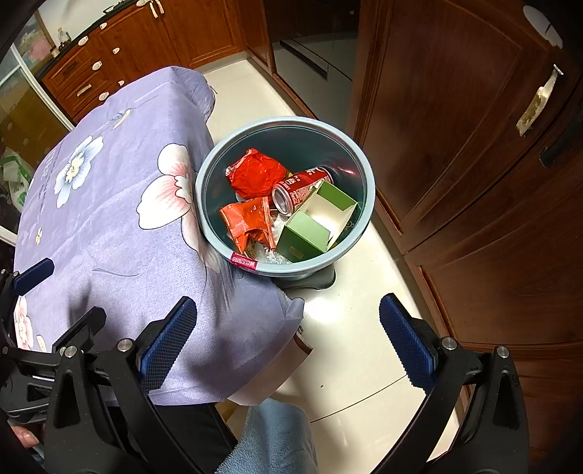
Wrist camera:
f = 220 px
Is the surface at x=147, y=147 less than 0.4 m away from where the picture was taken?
Yes.
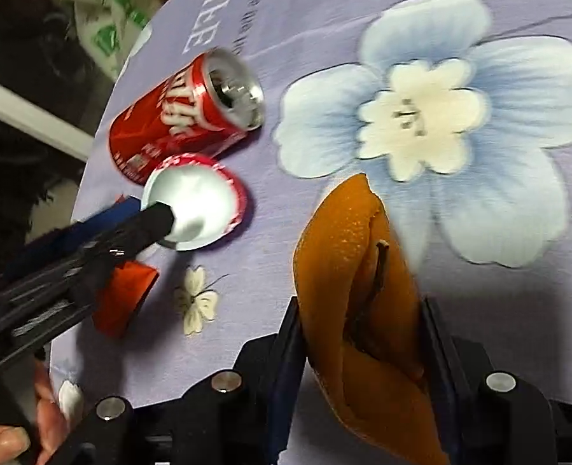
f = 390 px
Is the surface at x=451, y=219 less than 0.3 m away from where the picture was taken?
Yes.
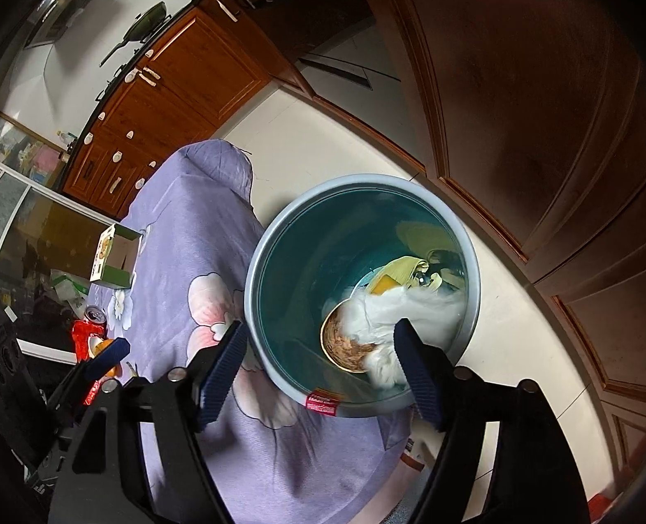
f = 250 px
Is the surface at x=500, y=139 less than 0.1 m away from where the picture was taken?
No.
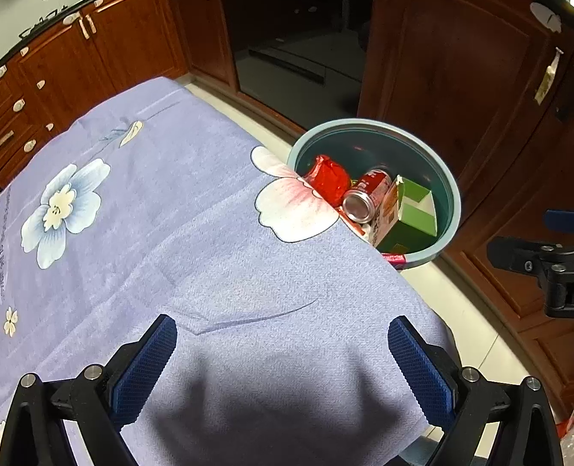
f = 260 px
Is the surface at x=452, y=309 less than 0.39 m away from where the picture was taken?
No.
